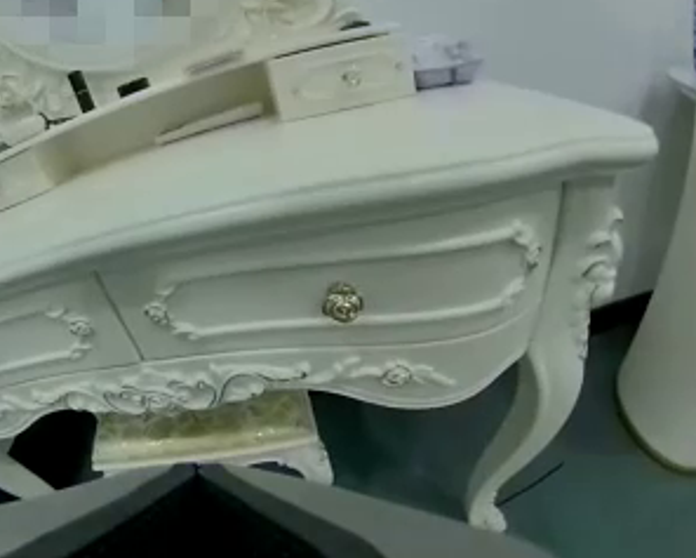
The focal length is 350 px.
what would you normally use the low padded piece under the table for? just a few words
sitting on

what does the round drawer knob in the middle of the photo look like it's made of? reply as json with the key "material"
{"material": "metal"}

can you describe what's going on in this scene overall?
an ornate off-white dressing table with carved trim and curved legs stands against a pale wall on a dark greenish floor. a low seat with a shiny gold-toned top is tucked underneath, and a few small items sit on the raised shelf at the back. part of a dark gripper shows along the bottom edge, and a pale rounded column-like object stands at the right.

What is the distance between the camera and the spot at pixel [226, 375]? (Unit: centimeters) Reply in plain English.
The picture puts the spot at pixel [226, 375] at a depth of 32.9 centimeters.

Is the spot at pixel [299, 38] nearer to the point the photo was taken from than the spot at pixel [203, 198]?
No.

